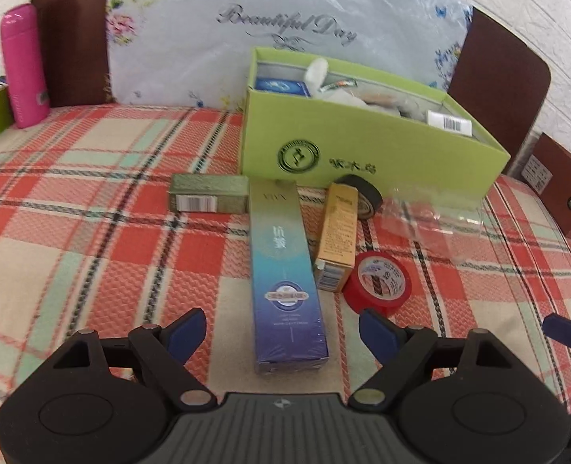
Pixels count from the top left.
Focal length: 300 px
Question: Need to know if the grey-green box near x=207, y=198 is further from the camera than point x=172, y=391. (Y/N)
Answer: Y

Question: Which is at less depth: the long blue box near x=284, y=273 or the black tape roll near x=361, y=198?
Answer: long blue box

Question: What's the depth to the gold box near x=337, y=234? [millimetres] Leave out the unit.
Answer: 194

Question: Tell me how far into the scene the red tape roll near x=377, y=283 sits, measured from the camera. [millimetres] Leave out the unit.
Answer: 195

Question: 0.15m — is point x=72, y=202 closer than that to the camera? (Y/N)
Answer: N

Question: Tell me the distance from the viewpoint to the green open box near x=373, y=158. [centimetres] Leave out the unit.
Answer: 24.7

